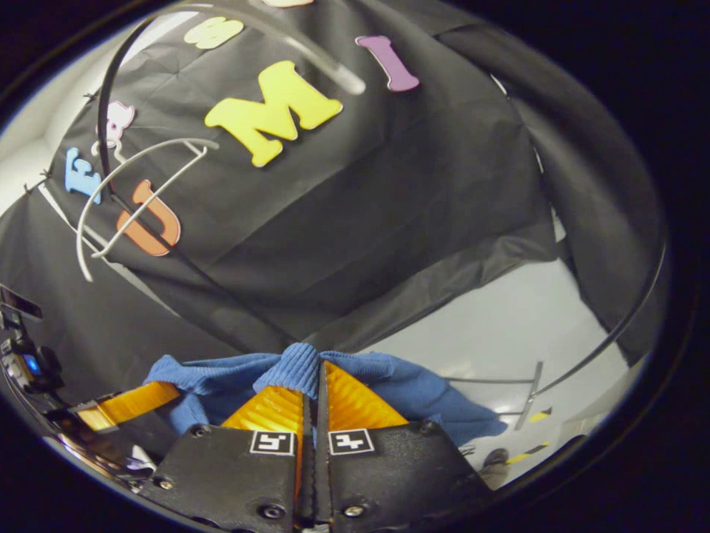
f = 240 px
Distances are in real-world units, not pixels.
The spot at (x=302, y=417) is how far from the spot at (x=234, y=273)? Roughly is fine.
0.87 m
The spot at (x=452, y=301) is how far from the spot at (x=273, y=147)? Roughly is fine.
1.07 m
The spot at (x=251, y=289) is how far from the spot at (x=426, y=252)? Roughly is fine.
0.78 m
